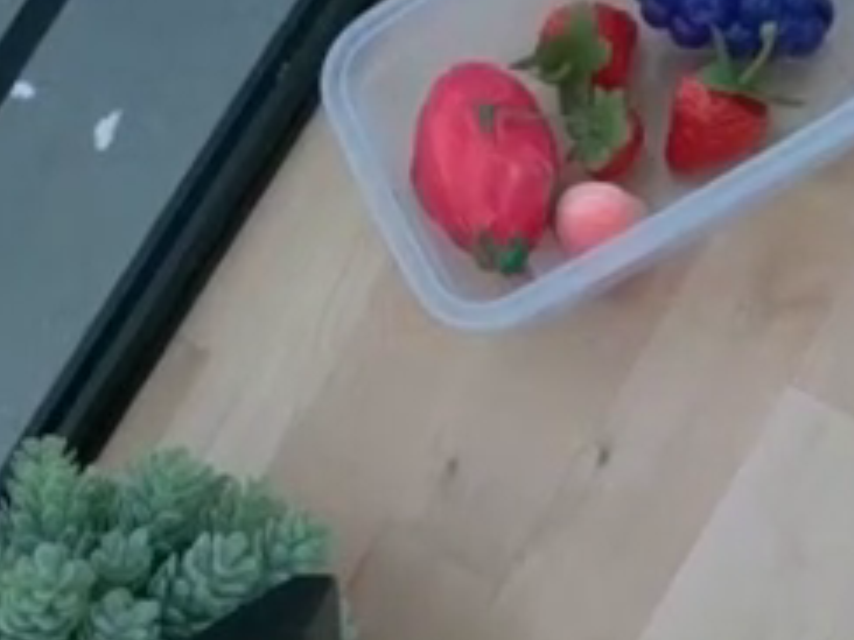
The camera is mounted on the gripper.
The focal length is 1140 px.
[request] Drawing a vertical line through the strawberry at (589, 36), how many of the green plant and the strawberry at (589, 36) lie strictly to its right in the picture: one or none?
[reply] none
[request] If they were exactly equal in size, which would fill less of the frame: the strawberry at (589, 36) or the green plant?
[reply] the strawberry
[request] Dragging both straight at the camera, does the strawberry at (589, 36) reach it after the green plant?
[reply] yes
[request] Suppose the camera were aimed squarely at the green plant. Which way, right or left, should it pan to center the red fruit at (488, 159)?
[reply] right
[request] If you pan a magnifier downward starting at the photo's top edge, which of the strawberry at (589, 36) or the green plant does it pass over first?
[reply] the strawberry
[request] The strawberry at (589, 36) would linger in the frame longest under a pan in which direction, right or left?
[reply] right
